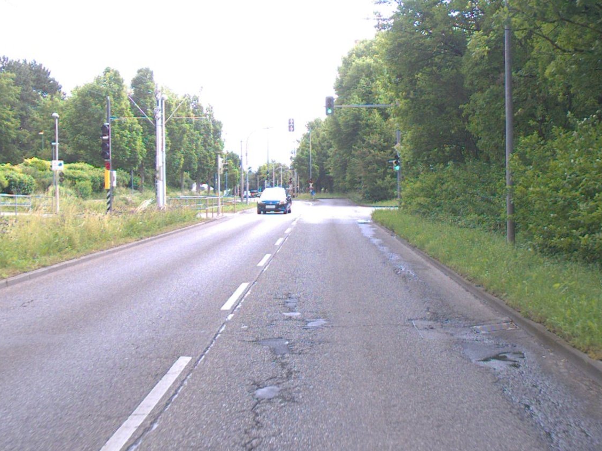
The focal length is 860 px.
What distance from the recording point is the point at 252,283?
1397cm

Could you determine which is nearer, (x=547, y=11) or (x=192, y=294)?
(x=192, y=294)

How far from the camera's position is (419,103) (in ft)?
101

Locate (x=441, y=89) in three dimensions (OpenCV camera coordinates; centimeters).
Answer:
(503, -465, 3046)

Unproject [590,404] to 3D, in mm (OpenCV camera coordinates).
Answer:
(2145, 1266, 6339)

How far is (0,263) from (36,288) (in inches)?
68.4

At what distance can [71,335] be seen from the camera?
9077mm

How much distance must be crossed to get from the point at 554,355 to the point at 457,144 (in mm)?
34542

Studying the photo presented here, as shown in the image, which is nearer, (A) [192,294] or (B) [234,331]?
(B) [234,331]

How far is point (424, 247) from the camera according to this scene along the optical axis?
790 inches

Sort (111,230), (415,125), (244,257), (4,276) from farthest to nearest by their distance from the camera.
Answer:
(415,125), (111,230), (244,257), (4,276)

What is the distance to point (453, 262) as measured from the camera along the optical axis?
1553 cm

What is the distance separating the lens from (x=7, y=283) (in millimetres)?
13248

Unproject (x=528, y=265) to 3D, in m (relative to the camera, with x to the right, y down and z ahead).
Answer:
(3.62, 0.62, 13.61)

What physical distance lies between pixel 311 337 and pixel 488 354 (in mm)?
1879

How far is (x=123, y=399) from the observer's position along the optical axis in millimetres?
6437

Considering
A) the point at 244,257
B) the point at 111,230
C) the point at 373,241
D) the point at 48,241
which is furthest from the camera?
the point at 373,241

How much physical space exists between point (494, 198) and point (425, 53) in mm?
9310

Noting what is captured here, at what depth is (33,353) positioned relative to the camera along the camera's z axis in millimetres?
8205

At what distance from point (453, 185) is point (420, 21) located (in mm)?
6036

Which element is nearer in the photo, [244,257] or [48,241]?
[48,241]

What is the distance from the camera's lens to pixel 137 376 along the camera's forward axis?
23.8 ft

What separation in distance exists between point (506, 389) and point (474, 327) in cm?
322
